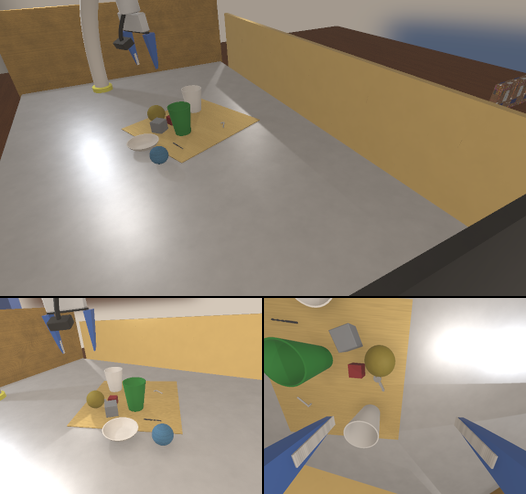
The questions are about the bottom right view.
Judging from the image, how far is the spot at pixel (x=471, y=331) from the ball seen at (x=380, y=360)? Roughly is fine. Answer: 21 centimetres
What's the range from the camera to the block seen at (x=346, y=337)? Roughly is fine. Answer: 22 centimetres
how about the spot at pixel (x=300, y=311), is it farther than 20 centimetres from the camera
Yes or no? Answer: Yes
What distance is the cube seen at (x=356, y=370) from the camera at? Roughly is fine. Answer: 26 centimetres
Between the spot at pixel (x=267, y=363) and the hex key seen at (x=303, y=402), which is at greater depth? Answer: The hex key seen at (x=303, y=402)
Note to self: check how much farther the cup seen at (x=362, y=430) is from the camera than the ball seen at (x=380, y=360). Roughly is fine. Answer: 9 centimetres
If I'm looking through this camera, how far away is the spot at pixel (x=281, y=404)? Roughly is fine. Answer: 34 centimetres
